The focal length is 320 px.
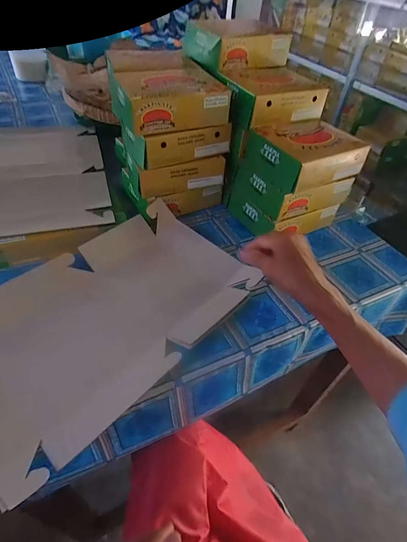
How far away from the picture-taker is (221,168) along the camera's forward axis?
1.877 ft

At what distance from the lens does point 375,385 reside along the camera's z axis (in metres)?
0.358

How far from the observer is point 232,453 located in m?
0.551

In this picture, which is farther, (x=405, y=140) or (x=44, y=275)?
(x=405, y=140)

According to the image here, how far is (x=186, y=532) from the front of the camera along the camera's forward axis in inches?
15.14

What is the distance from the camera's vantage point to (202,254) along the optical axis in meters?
0.559

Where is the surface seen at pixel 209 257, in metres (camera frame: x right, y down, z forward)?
(0.011, -0.023, 0.558)

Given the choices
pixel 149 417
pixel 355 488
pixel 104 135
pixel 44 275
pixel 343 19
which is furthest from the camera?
pixel 343 19

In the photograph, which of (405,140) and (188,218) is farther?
(405,140)

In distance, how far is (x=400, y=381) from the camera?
34.3 cm

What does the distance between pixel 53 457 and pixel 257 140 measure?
0.501 meters

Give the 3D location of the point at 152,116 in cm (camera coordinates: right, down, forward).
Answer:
(-7.4, -22.6, 47.1)

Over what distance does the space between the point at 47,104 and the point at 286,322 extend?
2.972 ft

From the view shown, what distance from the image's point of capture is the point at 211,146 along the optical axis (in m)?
0.544

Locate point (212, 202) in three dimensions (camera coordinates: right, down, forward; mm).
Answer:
(17, -134, 629)

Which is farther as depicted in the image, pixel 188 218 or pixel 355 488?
pixel 355 488

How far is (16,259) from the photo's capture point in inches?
19.36

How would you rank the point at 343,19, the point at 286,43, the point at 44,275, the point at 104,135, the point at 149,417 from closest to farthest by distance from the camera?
the point at 149,417 → the point at 44,275 → the point at 286,43 → the point at 104,135 → the point at 343,19

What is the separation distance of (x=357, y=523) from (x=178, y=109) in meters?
1.106

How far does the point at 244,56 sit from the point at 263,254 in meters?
0.386

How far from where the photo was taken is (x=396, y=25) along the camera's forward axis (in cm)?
107.1

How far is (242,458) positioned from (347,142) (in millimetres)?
565

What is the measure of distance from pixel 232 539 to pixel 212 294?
0.336 meters
